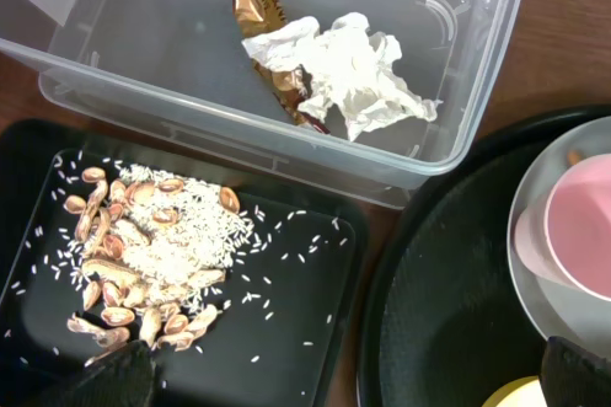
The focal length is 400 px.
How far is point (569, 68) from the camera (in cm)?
31.6
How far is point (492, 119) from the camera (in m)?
0.311
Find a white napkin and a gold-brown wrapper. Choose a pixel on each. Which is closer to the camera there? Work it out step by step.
White napkin: pixel (346, 58), depth ≈ 26.9 cm
Gold-brown wrapper: pixel (267, 20), depth ≈ 30.1 cm
Comparison: 26.9 < 30.1
Closer: white napkin
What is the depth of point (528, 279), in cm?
28.0
